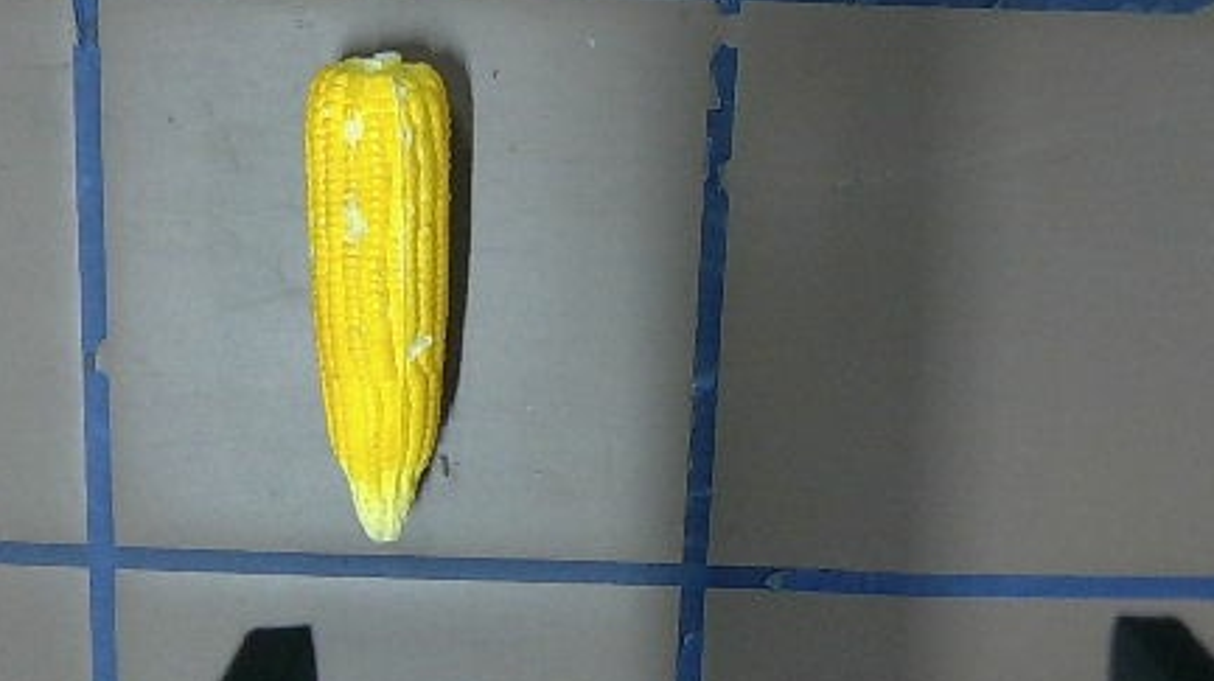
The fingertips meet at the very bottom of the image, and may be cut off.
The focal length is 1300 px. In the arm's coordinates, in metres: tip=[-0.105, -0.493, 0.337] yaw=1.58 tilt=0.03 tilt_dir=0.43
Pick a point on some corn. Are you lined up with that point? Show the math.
Corn: at (379, 113)
Where the gripper would land: (628, 210)
Error right in the picture ~ -0.085 m
Error up in the picture ~ 0.044 m
Picture right, in the arm's axes = (cos(yaw), sin(yaw)) = (cos(1.58), sin(1.58)) = (-0.009, 1.000)
Picture up, in the arm's axes = (-sin(yaw), cos(yaw)) = (-1.000, -0.009)
Move = error right * picture right + error up * picture up = -0.085 * (-0.009, 1.000) + 0.044 * (-1.000, -0.009) = (-0.043, -0.085) m
Target = tip + move = (-0.105, -0.493) + (-0.043, -0.085) = (-0.148, -0.578) m
Distance to move = sqrt((-0.043)**2 + (-0.085)**2) = 0.095 m
Lined up (within 0.02 m)? 0.095 >= 0.02, so no
